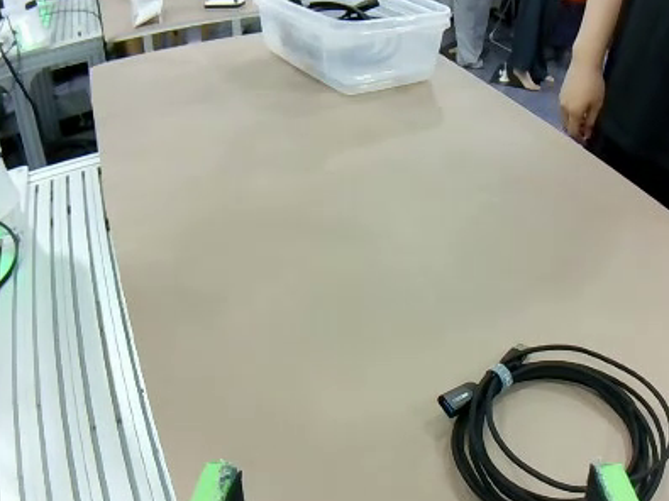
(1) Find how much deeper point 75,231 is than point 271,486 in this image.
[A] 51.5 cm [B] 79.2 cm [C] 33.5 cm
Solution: [A] 51.5 cm
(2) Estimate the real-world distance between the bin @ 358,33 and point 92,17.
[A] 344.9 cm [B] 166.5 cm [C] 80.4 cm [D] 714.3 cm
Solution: [B] 166.5 cm
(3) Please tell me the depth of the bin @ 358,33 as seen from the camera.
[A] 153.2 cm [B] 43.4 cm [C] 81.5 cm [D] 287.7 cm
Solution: [C] 81.5 cm
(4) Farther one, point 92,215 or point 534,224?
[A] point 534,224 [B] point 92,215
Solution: [B] point 92,215
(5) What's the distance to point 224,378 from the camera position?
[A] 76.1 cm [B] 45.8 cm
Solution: [B] 45.8 cm
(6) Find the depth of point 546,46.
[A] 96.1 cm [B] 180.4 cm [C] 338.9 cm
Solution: [C] 338.9 cm
